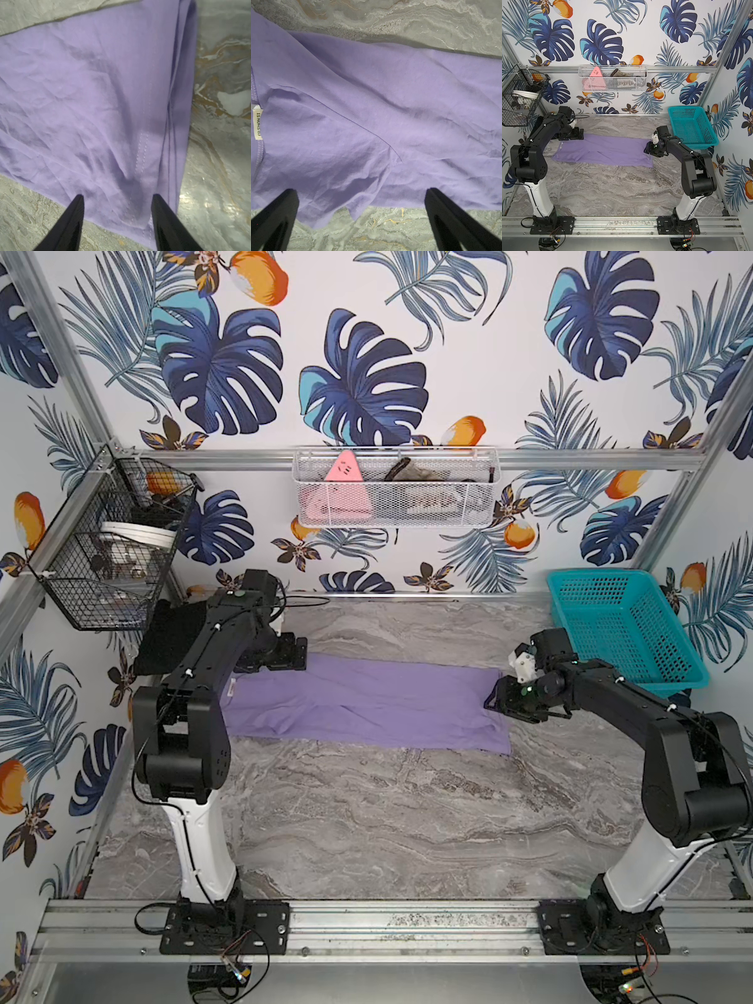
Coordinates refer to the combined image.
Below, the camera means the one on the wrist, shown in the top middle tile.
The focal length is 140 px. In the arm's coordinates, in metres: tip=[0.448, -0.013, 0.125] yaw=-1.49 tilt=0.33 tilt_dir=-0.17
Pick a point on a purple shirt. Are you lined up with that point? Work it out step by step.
Purple shirt: at (381, 108)
Going straight down, the gripper lands at: (355, 143)
Offset right in the picture ≈ 0.036 m
Offset up in the picture ≈ 0.047 m
Picture right, in the arm's axes = (cos(yaw), sin(yaw)) = (cos(-1.49), sin(-1.49)) = (0.081, -0.997)
Picture up, in the arm's axes = (-sin(yaw), cos(yaw)) = (0.997, 0.081)
Move = offset right * picture right + offset up * picture up = 0.036 * (0.081, -0.997) + 0.047 * (0.997, 0.081) = (0.050, -0.032) m
Target = tip + move = (0.448, -0.013) + (0.050, -0.032) = (0.498, -0.045) m
Length of the move = sqrt(0.050^2 + (-0.032)^2) = 0.059 m
Lined up (within 0.02 m)? 0.059 >= 0.02, so no
